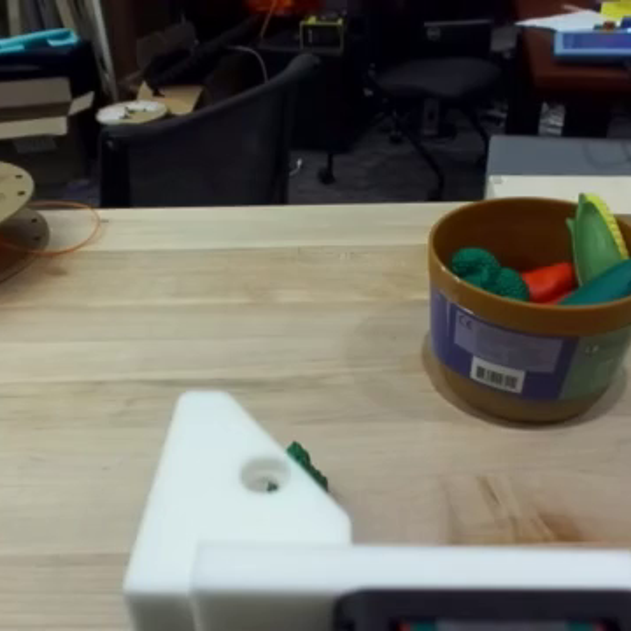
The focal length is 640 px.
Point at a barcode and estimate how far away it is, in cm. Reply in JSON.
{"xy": [495, 375], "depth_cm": 37.9}
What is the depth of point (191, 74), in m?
2.87
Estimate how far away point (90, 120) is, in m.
2.95
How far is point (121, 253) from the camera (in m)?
0.58
